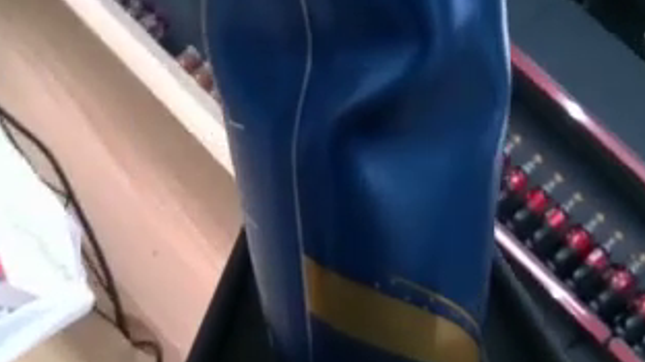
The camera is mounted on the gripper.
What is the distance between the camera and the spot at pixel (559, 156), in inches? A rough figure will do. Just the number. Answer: 78
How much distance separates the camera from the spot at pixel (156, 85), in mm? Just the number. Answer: 500
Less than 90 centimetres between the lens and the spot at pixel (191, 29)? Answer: no
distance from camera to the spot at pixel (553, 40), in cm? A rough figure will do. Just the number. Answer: 209
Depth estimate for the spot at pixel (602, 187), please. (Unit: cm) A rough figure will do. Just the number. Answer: 196
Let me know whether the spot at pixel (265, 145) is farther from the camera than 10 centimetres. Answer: no
